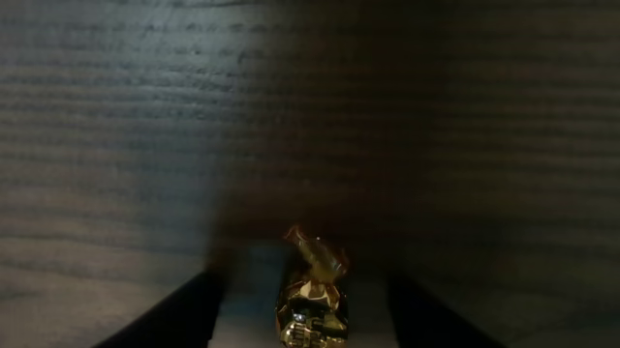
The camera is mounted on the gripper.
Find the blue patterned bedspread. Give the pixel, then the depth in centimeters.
This photo doesn't show any blue patterned bedspread.
Compute the depth of the gold-wrapped candy in camera coordinates. (in centimeters) Reply in plain English.
About 8.2 cm.
